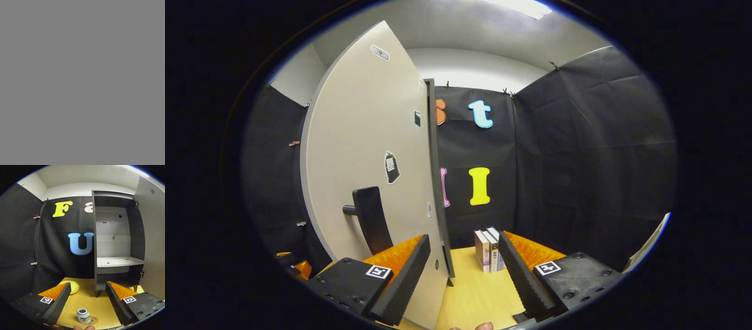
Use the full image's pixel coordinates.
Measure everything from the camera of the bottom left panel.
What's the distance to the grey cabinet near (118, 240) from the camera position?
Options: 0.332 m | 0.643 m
0.643 m
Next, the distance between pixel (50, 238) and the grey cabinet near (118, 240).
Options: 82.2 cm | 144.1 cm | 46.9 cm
82.2 cm
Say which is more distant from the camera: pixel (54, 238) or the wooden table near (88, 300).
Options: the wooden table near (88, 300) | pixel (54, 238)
pixel (54, 238)
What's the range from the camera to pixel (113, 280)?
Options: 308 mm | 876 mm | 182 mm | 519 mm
519 mm
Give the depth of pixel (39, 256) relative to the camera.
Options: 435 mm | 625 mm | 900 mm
900 mm
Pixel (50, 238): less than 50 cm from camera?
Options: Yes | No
No
